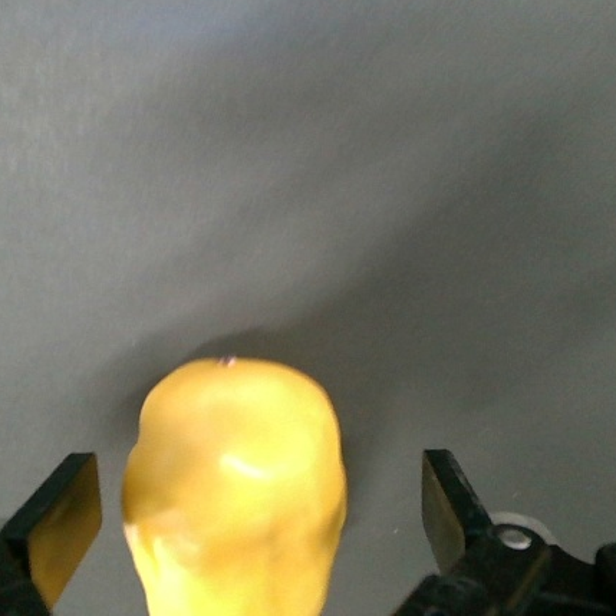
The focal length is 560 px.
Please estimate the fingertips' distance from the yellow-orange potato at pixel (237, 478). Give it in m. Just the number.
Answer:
0.029
